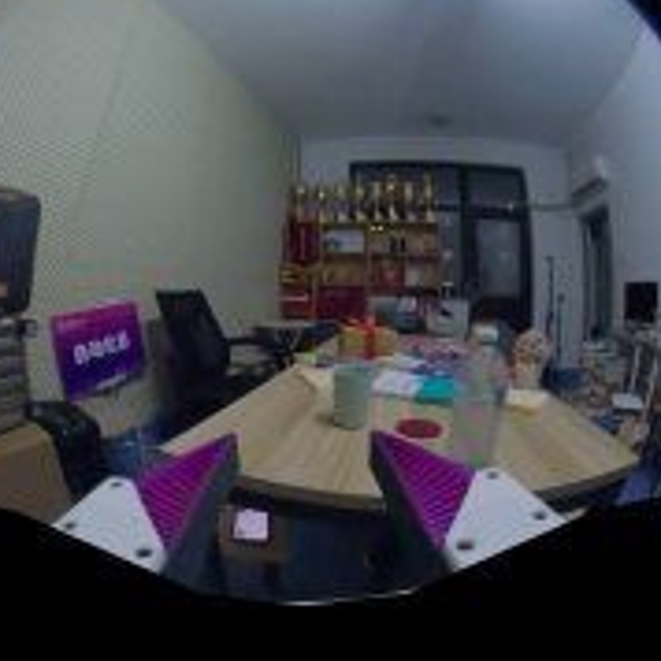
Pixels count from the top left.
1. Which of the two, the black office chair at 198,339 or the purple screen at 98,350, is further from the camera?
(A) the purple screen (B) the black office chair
B
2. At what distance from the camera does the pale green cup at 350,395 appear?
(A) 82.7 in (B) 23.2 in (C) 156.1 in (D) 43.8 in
B
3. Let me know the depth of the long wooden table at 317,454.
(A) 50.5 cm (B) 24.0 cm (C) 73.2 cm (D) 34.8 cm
A
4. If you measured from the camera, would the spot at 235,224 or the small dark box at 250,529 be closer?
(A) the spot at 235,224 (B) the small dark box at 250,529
B
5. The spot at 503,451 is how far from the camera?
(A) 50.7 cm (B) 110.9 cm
A
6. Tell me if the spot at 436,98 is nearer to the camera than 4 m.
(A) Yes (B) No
A
